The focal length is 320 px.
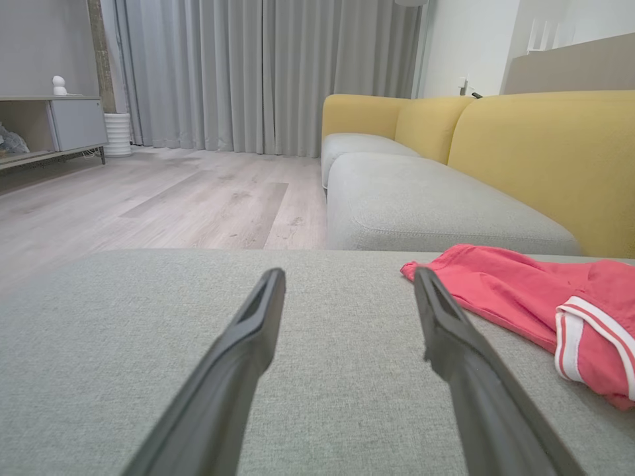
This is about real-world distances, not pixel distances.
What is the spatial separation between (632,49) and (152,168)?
2868 millimetres

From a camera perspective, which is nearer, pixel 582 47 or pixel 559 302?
pixel 559 302

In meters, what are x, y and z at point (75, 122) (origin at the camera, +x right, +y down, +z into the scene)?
(-1.642, -0.785, 2.326)

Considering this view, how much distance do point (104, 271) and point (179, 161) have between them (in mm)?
2848

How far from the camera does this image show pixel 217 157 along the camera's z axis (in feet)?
10.830

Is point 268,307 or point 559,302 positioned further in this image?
point 559,302

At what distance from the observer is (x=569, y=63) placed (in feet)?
4.026

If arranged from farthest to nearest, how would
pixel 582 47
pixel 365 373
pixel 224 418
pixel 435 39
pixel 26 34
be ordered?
1. pixel 435 39
2. pixel 26 34
3. pixel 582 47
4. pixel 365 373
5. pixel 224 418

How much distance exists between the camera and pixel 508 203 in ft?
2.806

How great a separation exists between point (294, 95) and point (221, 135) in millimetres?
900

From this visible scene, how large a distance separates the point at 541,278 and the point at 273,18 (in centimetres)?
374.8

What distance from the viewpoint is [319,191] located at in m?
2.305

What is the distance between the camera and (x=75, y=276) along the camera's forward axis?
0.380 meters

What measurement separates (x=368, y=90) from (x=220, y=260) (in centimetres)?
354.9

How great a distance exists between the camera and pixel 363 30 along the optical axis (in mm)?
3307

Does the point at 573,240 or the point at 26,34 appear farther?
the point at 26,34

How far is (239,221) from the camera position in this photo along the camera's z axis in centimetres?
165.6

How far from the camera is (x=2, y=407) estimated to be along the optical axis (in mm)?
212

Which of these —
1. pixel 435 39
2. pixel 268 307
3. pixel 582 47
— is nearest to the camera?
pixel 268 307

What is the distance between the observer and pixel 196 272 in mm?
388

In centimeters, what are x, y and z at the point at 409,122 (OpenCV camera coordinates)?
(67.3, -84.7, 235.1)

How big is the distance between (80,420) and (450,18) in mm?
3189

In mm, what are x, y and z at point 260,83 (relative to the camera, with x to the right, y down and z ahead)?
(-588, -1607, 3480)
